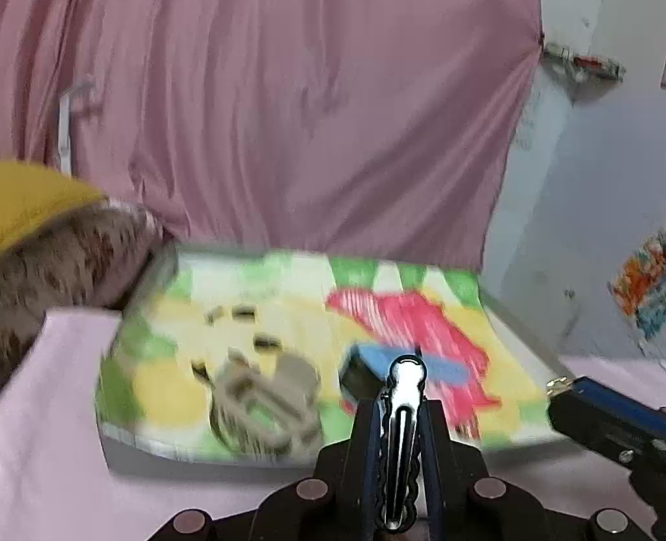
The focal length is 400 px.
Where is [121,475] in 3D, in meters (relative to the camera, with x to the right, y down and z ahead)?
(-0.115, 0.100, 0.167)

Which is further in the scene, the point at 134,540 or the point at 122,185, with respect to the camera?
the point at 122,185

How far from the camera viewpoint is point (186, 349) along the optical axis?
27.6 centimetres

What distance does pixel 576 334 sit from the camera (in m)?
1.153

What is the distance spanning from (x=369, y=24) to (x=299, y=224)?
714 millimetres

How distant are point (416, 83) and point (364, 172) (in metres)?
0.353

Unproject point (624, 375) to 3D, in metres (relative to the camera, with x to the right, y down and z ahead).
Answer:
(0.356, 0.124, 0.382)

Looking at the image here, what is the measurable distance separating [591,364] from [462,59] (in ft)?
3.719

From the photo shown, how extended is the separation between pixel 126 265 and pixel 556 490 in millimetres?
983

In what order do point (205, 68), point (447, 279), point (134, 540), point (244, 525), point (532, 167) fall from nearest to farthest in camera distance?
point (244, 525)
point (134, 540)
point (447, 279)
point (205, 68)
point (532, 167)

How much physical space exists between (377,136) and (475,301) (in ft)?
3.152

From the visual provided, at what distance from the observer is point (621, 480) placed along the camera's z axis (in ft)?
0.730

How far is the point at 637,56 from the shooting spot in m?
0.956

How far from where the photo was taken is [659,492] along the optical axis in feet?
0.231

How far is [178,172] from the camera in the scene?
124.4cm

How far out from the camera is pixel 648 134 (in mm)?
927

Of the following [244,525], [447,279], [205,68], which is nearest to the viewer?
[244,525]

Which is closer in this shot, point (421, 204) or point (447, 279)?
point (447, 279)

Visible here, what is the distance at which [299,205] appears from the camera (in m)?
1.345

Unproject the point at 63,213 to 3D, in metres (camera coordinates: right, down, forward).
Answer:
(-0.499, -0.116, 0.606)

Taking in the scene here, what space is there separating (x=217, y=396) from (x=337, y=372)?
0.365 feet

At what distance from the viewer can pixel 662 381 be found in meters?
0.389

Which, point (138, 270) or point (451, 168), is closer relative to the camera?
point (138, 270)
